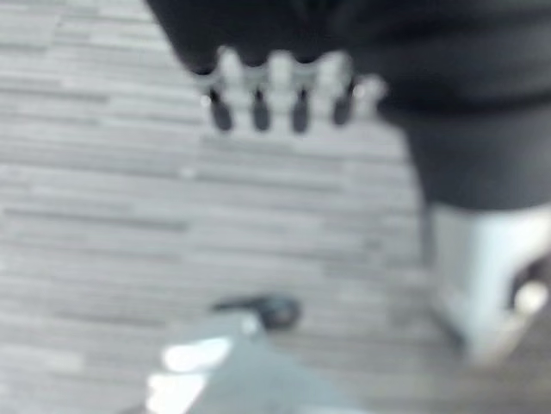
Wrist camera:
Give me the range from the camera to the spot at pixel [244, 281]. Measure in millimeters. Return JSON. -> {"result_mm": 528}
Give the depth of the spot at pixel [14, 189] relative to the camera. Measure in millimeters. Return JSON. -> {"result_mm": 545}
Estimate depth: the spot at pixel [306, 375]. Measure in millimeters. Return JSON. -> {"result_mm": 199}
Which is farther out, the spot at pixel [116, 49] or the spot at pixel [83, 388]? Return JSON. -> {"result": "spot at pixel [116, 49]"}
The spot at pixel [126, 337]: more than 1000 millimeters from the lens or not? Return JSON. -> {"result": false}
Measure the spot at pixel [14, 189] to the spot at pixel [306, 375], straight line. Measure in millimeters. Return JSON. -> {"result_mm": 683}
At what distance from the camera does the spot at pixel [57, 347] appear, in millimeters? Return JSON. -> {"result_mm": 487}
